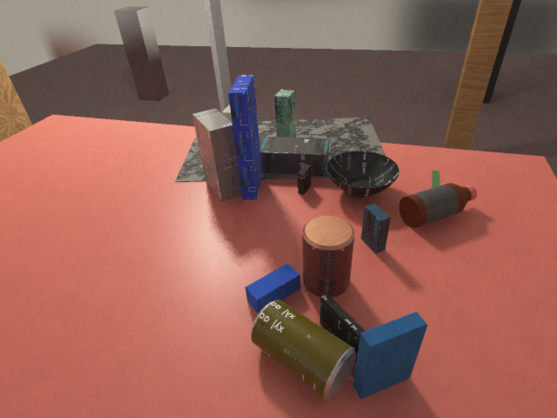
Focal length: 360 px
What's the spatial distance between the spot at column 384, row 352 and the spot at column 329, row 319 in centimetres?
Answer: 11.3 cm
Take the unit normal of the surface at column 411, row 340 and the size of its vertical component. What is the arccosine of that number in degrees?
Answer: 90°
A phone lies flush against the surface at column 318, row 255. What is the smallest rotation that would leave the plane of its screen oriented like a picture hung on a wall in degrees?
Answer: 0°
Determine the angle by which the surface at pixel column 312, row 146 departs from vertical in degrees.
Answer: 90°
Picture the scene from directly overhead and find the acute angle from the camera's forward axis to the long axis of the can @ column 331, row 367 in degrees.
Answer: 47°
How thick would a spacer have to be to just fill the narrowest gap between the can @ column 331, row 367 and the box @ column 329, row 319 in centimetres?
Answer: 0.7 cm
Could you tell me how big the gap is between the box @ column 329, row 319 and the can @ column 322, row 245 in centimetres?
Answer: 3.4 cm
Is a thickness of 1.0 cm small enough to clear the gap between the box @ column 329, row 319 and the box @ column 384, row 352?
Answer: yes
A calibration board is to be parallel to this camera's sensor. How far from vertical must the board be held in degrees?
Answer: 37°
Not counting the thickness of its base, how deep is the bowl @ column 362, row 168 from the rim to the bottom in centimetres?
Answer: 4.7 cm
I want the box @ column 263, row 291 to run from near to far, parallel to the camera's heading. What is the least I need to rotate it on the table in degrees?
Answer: 56°
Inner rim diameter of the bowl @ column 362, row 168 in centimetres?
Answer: 14.5 cm
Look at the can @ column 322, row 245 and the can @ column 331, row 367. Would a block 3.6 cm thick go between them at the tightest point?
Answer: yes
